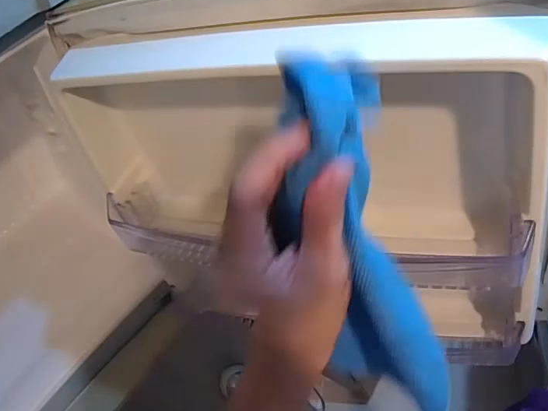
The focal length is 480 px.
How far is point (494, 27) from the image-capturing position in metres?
0.252

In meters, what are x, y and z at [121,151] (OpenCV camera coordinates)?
(-0.170, -0.050, 0.505)

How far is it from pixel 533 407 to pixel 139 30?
53.8 cm

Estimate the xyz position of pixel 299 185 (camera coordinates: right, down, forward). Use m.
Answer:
(0.012, -0.009, 0.219)

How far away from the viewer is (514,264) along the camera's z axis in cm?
33.6

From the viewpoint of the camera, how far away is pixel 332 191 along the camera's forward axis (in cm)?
21.4

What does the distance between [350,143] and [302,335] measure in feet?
0.339

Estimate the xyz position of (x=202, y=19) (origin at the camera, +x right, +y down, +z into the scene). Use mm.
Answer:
(-64, -142, 361)

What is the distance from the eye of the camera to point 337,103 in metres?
0.204

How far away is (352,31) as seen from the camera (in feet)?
0.976

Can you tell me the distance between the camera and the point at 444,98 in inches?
13.47

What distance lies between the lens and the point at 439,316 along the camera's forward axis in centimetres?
52.2

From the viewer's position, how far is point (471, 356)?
18.79 inches

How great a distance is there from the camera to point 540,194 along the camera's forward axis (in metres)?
0.296
